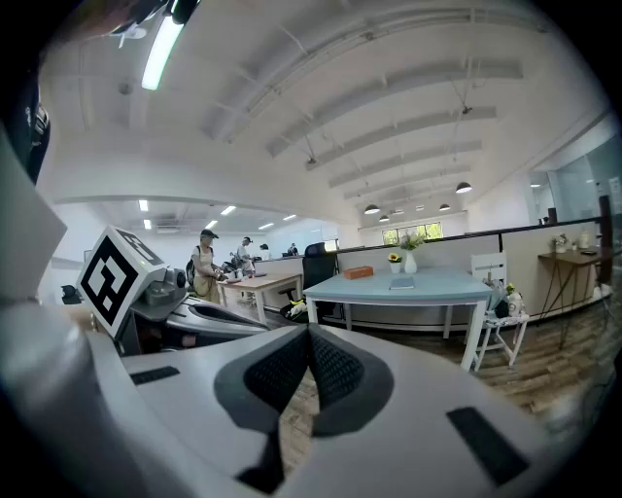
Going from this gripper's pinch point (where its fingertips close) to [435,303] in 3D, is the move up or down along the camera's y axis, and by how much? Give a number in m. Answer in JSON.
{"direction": "down", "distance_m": 0.218}

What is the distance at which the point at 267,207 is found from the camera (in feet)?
10.373

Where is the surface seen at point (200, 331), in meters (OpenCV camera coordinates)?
(-0.086, 0.062, 0.092)

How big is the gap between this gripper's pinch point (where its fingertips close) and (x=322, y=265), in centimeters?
166.0

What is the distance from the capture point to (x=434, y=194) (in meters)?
4.843

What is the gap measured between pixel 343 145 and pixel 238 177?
2842mm

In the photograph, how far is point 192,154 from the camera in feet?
5.906

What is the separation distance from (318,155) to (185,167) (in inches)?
128.45

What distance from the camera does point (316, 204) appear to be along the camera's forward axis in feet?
15.085

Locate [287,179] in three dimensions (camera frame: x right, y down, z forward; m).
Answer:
(-0.608, -1.929, 3.628)

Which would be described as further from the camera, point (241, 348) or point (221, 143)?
point (221, 143)

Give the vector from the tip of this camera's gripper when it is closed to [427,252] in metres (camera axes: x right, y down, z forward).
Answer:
(1.142, -0.052, 1.100)

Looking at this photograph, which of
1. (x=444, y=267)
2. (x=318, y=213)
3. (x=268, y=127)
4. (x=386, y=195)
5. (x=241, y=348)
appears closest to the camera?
(x=241, y=348)

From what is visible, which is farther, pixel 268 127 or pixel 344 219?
pixel 344 219

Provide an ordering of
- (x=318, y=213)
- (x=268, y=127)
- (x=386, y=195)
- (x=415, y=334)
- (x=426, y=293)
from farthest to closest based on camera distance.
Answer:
(x=386, y=195) > (x=318, y=213) > (x=268, y=127) > (x=415, y=334) > (x=426, y=293)

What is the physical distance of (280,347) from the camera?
7.3cm

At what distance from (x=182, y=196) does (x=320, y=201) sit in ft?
12.682

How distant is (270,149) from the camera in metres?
3.067

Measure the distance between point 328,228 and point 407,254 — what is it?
17.204ft

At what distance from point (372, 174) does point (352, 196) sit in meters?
1.373

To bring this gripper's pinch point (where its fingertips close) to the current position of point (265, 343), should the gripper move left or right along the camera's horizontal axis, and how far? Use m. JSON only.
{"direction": "left", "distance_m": 0.019}

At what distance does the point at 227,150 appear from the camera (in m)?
2.304

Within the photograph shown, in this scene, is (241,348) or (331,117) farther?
(331,117)

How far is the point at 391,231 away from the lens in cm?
606.5

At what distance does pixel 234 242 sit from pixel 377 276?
4993 mm

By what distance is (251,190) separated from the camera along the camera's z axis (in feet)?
9.208

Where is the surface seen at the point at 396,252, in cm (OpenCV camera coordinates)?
(88.6, 0.1, 139.1)
